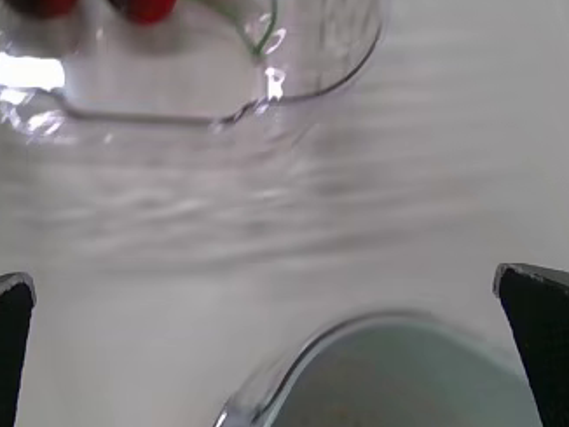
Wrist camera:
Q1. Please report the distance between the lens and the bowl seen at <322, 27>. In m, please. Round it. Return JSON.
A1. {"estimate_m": 0.30}

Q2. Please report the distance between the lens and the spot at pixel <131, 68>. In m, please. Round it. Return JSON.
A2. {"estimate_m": 0.27}

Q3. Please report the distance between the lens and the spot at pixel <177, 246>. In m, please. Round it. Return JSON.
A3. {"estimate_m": 0.26}

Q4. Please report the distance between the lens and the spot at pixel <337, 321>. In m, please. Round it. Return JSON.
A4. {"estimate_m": 0.27}

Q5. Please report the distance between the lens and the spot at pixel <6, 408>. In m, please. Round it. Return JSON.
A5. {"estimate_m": 0.08}

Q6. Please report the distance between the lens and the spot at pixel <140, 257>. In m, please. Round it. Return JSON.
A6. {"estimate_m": 0.25}

